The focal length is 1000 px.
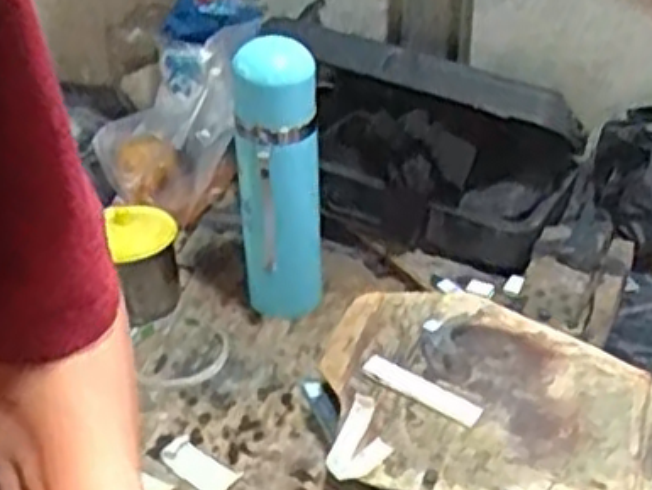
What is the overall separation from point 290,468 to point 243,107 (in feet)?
0.870

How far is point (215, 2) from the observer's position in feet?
3.278

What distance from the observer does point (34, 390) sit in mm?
403

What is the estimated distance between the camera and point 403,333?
0.738m

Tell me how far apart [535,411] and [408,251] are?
24.1 cm

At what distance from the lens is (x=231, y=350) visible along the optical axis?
820mm

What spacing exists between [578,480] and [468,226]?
273 mm

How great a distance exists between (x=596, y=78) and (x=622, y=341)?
13.33 inches

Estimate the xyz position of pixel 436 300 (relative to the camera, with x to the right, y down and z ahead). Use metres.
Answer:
(0.084, 0.043, 0.759)

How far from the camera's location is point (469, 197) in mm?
837

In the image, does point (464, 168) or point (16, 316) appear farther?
point (464, 168)

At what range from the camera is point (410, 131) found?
841 mm

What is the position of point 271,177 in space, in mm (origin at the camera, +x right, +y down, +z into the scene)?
(-41, -51, 770)

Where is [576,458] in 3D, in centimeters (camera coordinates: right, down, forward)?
(16.6, 14.1, 64.6)

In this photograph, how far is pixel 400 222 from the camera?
2.877 ft

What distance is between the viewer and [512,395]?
2.244ft

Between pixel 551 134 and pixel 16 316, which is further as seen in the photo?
pixel 551 134

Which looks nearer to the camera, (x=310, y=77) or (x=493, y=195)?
(x=310, y=77)

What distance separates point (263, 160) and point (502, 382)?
0.240 m

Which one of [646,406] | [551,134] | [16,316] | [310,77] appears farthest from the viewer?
[551,134]

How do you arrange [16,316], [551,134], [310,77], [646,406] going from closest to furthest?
[16,316]
[646,406]
[310,77]
[551,134]

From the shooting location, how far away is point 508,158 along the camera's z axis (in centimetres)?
82.3

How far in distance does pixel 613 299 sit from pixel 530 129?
15.4 cm
